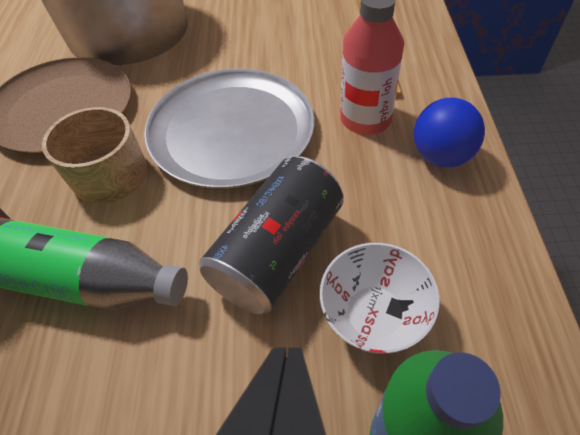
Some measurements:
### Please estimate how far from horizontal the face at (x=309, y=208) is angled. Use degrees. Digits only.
42

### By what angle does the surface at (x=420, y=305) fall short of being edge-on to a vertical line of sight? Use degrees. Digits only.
34

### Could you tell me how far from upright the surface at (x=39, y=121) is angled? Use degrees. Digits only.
90

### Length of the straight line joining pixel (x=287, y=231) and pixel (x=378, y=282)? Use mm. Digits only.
91

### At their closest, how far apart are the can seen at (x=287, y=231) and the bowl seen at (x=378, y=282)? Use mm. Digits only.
22

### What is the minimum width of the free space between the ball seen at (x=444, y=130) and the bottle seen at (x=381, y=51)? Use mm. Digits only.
33

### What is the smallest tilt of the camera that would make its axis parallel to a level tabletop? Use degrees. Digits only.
55

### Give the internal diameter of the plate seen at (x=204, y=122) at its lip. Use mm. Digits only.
172

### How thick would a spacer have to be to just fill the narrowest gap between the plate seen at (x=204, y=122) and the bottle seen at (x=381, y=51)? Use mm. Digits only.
30

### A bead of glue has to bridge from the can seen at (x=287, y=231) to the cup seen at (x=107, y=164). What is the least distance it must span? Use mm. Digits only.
124

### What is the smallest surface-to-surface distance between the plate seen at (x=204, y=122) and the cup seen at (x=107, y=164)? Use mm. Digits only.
5

